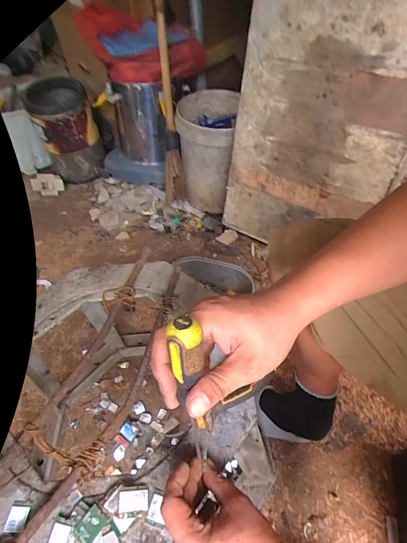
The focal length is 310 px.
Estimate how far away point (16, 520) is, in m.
0.31
